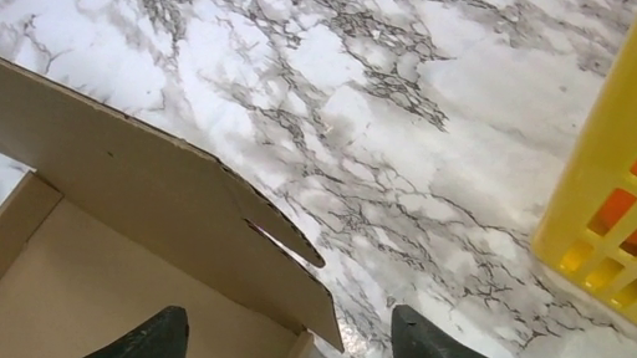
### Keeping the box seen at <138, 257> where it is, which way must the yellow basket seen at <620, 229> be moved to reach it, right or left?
Left.

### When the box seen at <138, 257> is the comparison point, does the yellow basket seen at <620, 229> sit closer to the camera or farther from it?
Closer.

